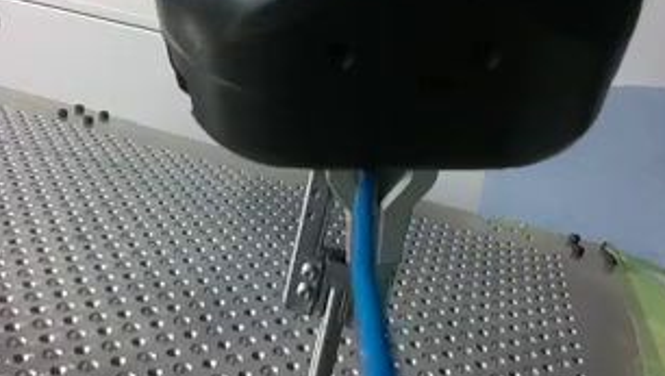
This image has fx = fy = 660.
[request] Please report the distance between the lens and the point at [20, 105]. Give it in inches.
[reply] About 27.5 inches.
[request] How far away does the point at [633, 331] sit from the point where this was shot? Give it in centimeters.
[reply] About 47.3 centimeters.
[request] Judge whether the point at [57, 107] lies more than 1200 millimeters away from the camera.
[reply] No.
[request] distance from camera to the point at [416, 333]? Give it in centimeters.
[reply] About 40.8 centimeters.
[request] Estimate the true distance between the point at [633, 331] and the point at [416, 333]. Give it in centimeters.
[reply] About 17.7 centimeters.
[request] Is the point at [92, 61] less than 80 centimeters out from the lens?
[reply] No.
